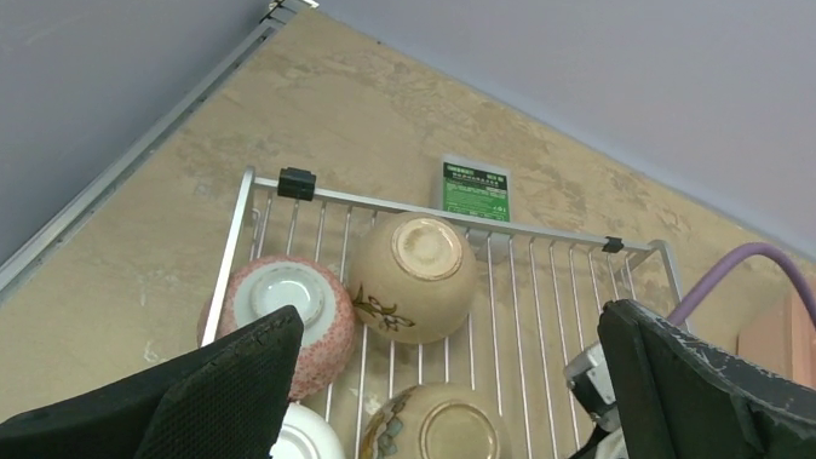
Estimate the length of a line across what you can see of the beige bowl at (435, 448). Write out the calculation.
Real size ≈ 10.5 cm
Edges: (360, 446), (510, 446)
Apparent size = 510 - 360 = 150 px
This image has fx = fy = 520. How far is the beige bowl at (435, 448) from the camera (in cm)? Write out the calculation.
Distance = focal length * real size / apparent size = 520 * 10.5 / 150 = 36.4 cm
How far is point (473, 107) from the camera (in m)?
0.700
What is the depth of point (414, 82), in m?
0.685
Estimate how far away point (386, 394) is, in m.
0.451
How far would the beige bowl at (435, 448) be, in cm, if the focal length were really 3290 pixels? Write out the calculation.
Distance = focal length * real size / apparent size = 3290 * 10.5 / 150 = 230.3 cm
